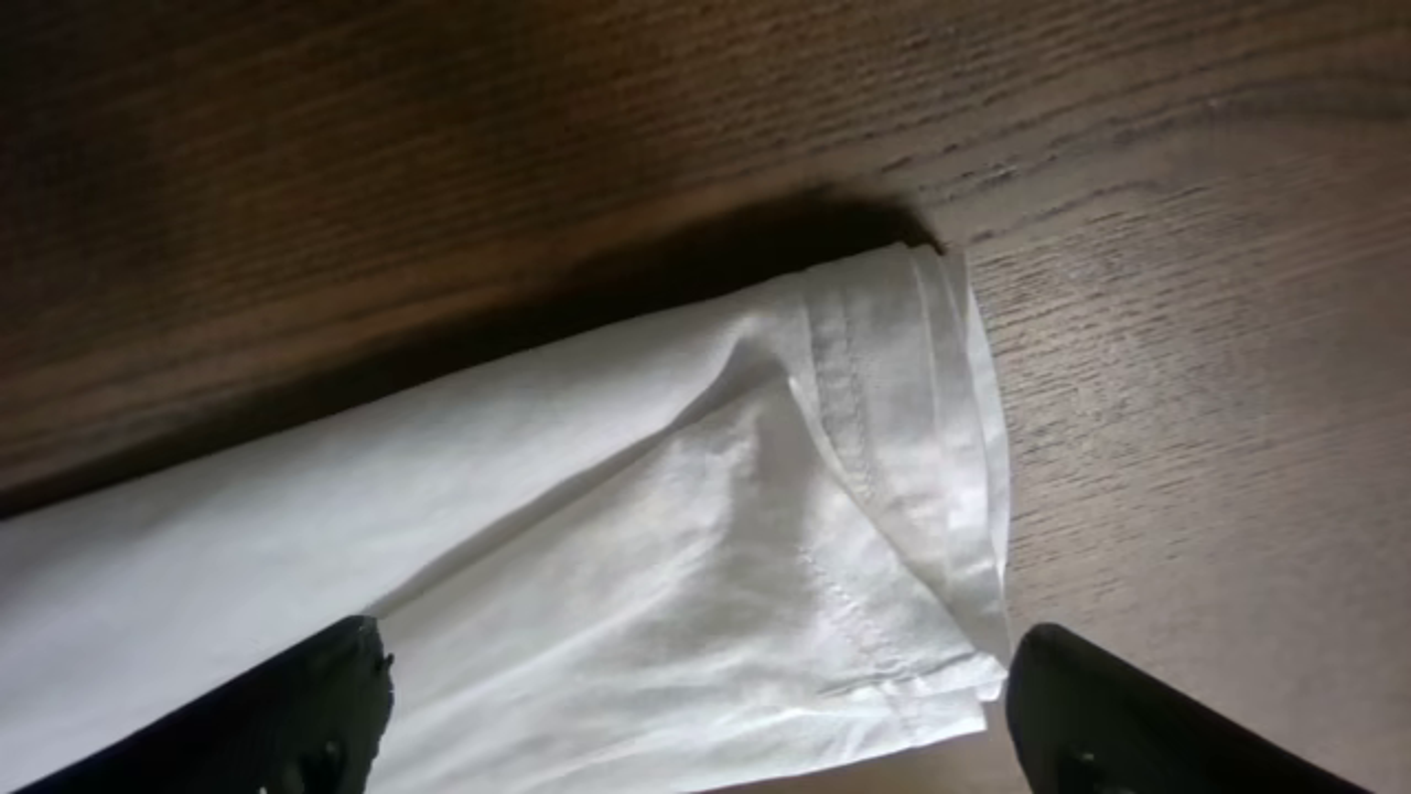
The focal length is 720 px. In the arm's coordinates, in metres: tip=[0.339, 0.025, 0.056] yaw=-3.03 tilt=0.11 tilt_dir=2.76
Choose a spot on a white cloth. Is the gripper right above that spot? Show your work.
White cloth: pixel (658, 526)
Going straight down, the gripper lands at: (675, 464)
Gap right in the image ≈ -0.004 m
Gap up in the image ≈ -0.014 m
Image right, in the arm's axes = (cos(yaw), sin(yaw)) = (cos(-3.03), sin(-3.03)) = (-0.994, -0.111)
Image up, in the arm's axes = (-sin(yaw), cos(yaw)) = (0.111, -0.994)
Move = gap right * image right + gap up * image up = -0.004 * (-0.994, -0.111) + (-0.014) * (0.111, -0.994) = (0.002, 0.014) m
New position = tip + move = (0.339, 0.025) + (0.002, 0.014) = (0.341, 0.039) m
Distance to move = sqrt(0.002^2 + 0.014^2) = 0.014 m
Lined up (within 0.02 m)? 0.014 < 0.02, so yes
